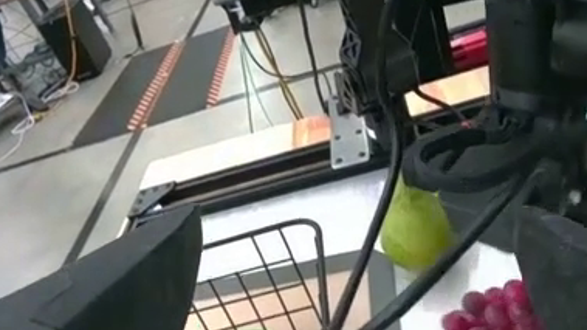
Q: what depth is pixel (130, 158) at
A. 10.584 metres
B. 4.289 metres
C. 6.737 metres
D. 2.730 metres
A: D.
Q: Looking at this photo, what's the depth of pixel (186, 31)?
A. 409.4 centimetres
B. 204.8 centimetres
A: A.
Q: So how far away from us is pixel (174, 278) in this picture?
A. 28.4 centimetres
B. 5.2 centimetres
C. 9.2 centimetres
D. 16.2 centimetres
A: C.
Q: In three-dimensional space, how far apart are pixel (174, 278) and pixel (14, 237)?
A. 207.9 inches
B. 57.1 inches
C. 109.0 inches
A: C.
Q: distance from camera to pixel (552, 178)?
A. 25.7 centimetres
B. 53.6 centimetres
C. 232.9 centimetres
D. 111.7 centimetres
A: A.
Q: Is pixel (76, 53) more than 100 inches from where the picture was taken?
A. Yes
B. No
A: A.
